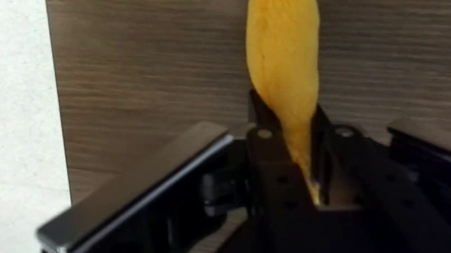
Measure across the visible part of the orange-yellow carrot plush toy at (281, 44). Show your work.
Physical size ≈ 2.6 cm
Edge pixels: (246, 44), (317, 45)
Size in the image = √((317 - 246)² + (45 - 44)²) = 71 px
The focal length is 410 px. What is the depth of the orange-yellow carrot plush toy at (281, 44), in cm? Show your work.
Depth = focal length × physical size / size in the image = 410 × 2.6 / 71 = 15.0 cm
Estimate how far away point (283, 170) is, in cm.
10.1
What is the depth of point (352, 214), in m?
0.10
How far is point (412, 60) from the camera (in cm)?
18.2
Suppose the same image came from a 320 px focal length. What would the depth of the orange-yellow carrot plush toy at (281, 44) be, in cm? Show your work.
Depth = focal length × physical size / size in the image = 320 × 2.6 / 71 = 11.7 cm
